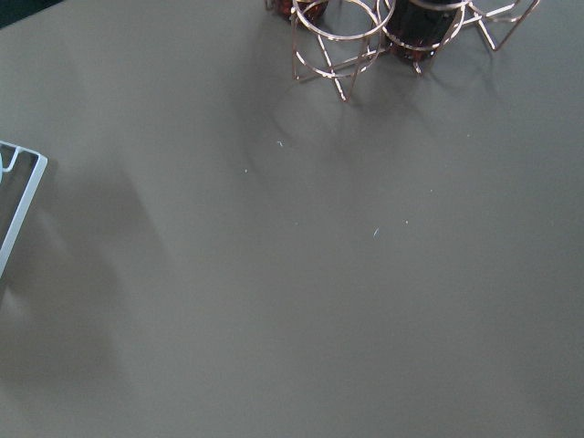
How far is the spot at x=432, y=46 from where the picture was taken?
Answer:
Somewhere near 43.4 centimetres.
How far is the spot at x=197, y=130 from where the picture was taken?
Answer:
Somewhere near 45.1 centimetres.
How far is the spot at x=484, y=325 from where the picture was taken?
Answer:
Somewhere near 41.5 centimetres.
